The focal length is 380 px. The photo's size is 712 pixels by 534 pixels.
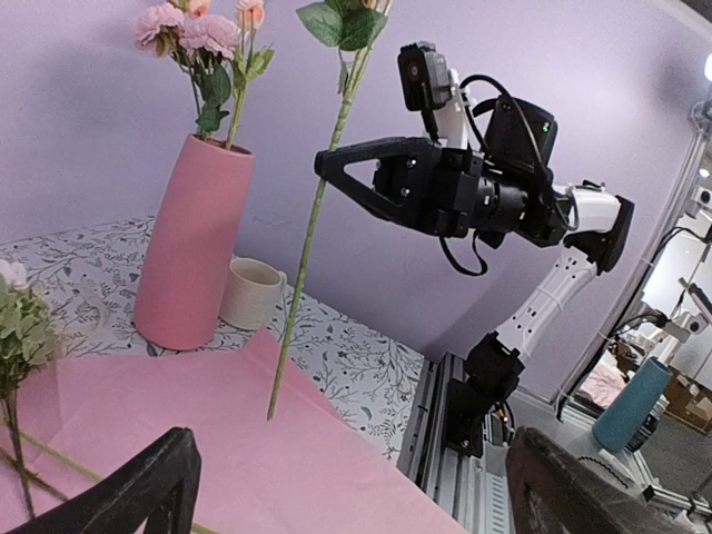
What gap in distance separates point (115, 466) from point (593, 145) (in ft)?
2.895

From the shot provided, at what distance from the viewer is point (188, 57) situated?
399mm

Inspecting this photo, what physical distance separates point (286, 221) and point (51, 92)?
0.562 meters

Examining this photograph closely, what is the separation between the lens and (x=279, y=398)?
47.3cm

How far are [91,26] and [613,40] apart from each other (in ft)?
3.154

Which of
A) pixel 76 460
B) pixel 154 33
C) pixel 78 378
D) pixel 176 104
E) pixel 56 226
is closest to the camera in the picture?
pixel 76 460

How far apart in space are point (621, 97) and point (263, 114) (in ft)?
2.549

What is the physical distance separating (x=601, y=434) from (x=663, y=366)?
0.197 meters

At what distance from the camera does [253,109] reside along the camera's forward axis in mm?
816

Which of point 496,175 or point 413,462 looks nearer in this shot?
point 496,175

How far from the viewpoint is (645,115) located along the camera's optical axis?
565mm

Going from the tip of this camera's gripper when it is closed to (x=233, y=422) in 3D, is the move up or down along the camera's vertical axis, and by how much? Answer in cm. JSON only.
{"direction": "down", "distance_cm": 13.4}

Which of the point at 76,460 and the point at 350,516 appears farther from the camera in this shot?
the point at 350,516

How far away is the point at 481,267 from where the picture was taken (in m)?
0.733

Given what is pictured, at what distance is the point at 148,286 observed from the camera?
1.424ft

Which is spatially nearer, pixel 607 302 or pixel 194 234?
pixel 194 234

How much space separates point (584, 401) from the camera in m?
0.776

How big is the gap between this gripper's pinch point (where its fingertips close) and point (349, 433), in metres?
0.404

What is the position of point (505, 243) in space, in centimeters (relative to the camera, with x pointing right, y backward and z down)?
(30.6, -71.4, -3.7)

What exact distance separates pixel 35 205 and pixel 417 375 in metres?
0.757

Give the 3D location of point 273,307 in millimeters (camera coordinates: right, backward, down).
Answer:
(-128, -604, 74)

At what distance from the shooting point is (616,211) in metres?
0.453

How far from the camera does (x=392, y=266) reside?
79.2 cm

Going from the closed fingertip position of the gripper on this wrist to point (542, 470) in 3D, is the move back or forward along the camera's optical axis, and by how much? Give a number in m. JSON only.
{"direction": "back", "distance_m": 0.021}

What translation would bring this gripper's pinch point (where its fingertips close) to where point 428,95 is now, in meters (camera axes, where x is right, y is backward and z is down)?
(0.057, -0.166, -0.175)

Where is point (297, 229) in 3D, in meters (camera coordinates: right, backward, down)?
(-0.122, -0.843, -0.072)

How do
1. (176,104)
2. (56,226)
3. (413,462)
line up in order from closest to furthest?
(413,462) → (56,226) → (176,104)
